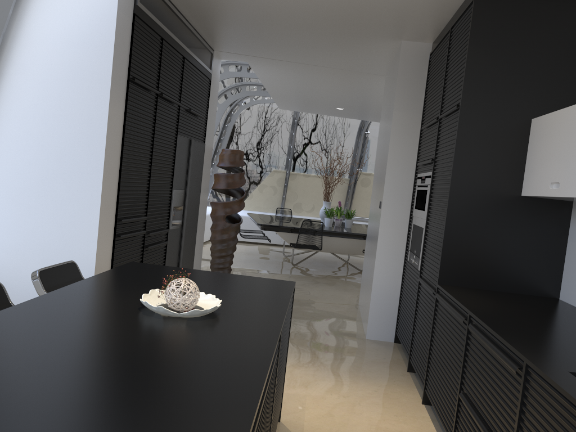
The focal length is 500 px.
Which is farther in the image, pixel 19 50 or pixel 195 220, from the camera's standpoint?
pixel 195 220

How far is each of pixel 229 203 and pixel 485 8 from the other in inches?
166

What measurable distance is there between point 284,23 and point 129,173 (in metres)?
2.02

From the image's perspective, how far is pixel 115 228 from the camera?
376 centimetres

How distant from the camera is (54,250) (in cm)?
355

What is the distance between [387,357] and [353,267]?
15.6 ft

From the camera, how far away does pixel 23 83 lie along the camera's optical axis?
3.51m

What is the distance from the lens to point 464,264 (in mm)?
3413

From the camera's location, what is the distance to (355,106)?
28.4 ft

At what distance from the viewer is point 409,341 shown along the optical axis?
417 centimetres

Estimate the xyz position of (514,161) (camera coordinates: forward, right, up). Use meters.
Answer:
(3.35, 1.53, 0.37)

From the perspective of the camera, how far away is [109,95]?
3.45m

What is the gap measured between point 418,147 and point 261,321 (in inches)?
127

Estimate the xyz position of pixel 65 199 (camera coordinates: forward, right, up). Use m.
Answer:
(3.52, -1.57, 0.11)

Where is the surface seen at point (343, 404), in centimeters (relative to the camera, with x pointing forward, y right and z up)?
(335, 38, -126)

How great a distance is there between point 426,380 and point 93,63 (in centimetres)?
319

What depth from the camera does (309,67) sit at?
6214 millimetres

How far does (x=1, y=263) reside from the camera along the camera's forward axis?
359cm

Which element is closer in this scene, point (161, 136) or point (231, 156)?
point (161, 136)

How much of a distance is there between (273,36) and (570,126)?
3160 mm

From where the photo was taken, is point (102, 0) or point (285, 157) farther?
point (285, 157)

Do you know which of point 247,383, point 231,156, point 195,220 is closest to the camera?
point 247,383

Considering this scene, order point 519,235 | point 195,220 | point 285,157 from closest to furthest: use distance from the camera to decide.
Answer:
point 519,235 → point 195,220 → point 285,157
